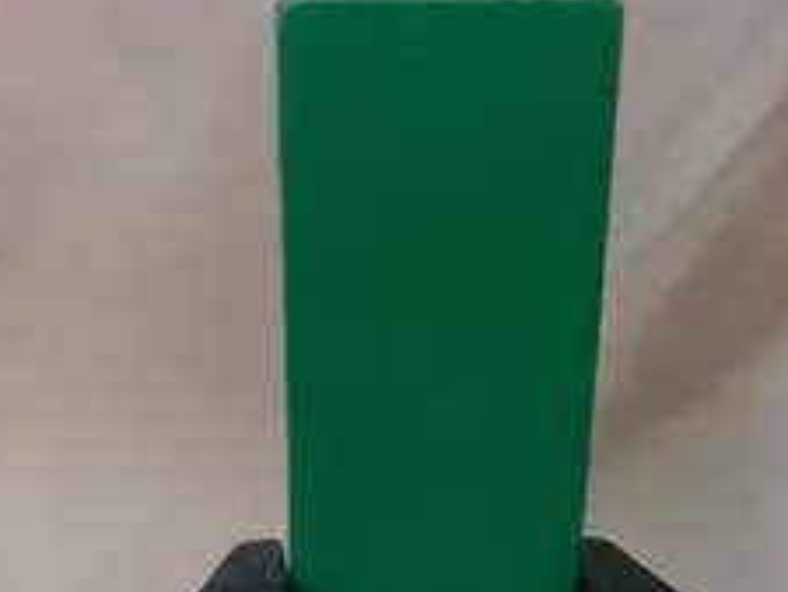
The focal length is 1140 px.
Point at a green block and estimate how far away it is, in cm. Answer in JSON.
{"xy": [443, 92], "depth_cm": 8.0}
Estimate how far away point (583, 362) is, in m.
0.087
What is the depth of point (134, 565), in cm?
14.4
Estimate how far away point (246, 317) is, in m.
0.134
